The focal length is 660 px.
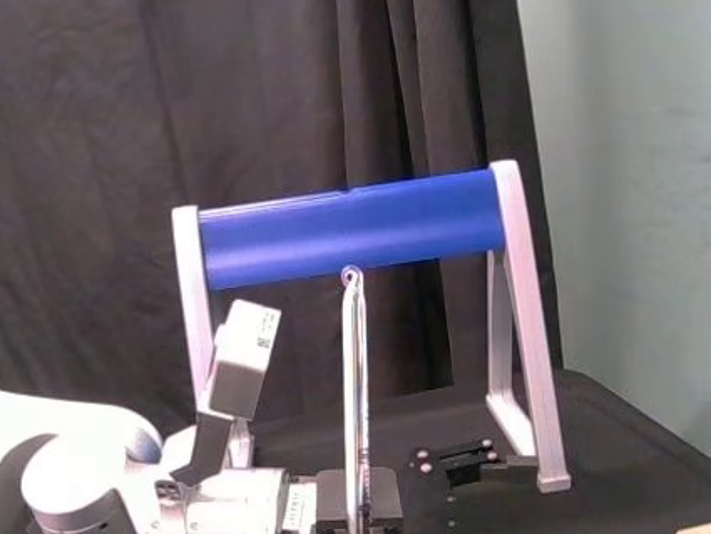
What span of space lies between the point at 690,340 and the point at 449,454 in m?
0.770

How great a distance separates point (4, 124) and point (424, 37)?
0.899m

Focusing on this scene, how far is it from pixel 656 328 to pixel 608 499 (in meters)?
0.637

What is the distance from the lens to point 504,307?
64.6 cm

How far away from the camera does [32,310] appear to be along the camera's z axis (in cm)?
137.0

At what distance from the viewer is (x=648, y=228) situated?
107.6 cm

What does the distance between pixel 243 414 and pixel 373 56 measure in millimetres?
842

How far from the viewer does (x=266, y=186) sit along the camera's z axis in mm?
1239

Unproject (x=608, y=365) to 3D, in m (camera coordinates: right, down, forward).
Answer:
(0.482, 0.189, 1.296)

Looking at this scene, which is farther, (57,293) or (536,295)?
(57,293)

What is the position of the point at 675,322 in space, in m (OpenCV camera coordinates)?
(0.499, 0.086, 1.061)

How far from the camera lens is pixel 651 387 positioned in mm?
1166

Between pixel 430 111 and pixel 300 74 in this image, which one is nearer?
pixel 430 111

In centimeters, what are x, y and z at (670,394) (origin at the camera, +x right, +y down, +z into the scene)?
(51.7, 21.0, 112.0)

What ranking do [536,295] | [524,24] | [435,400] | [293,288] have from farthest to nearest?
1. [524,24]
2. [293,288]
3. [435,400]
4. [536,295]

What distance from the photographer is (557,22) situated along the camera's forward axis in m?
1.208

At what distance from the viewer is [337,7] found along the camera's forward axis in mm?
1076

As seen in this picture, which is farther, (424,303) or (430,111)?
(424,303)

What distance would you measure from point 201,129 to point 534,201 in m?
0.642

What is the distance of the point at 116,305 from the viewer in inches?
52.91

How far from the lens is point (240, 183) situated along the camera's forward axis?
1245 millimetres

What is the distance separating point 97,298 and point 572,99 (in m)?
1.011

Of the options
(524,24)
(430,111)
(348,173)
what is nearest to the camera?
(430,111)
